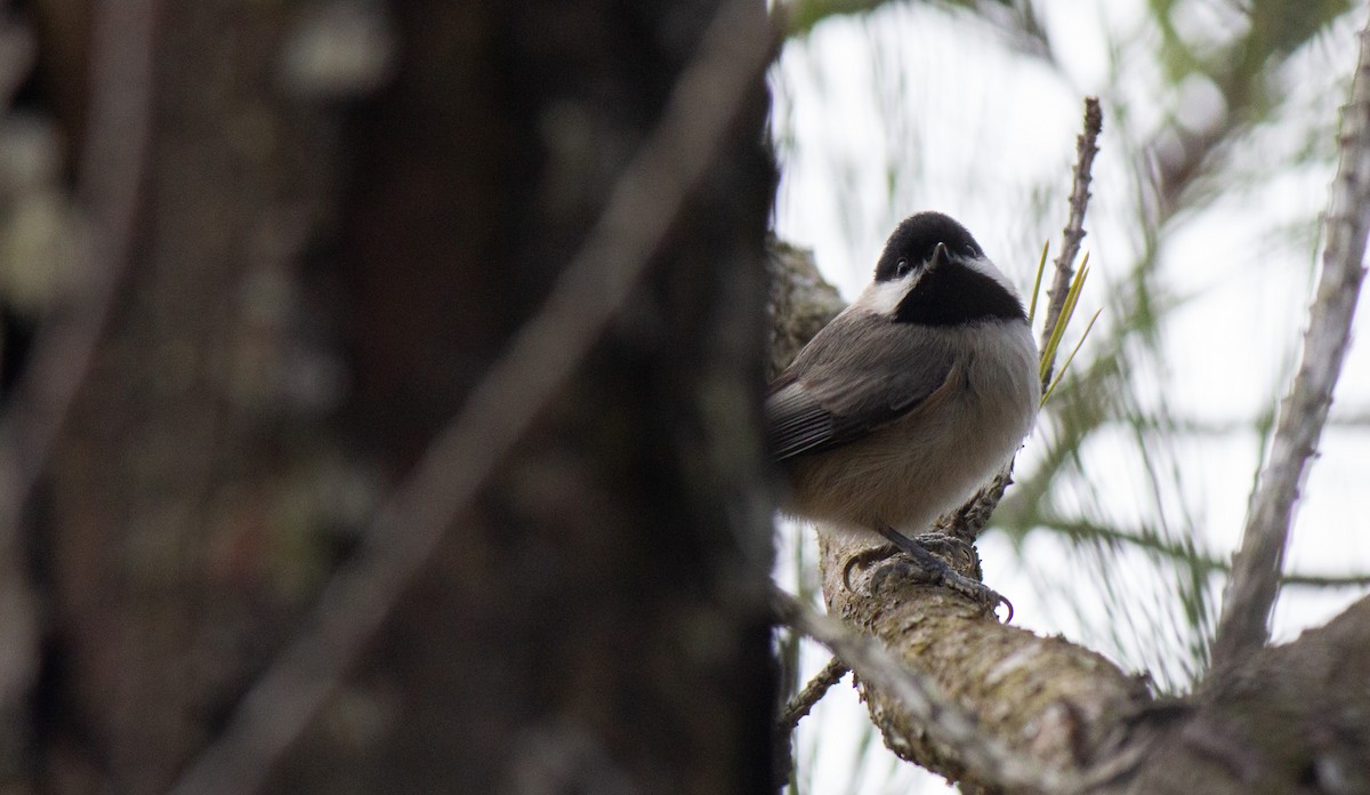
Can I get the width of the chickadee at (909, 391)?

6.2 centimetres

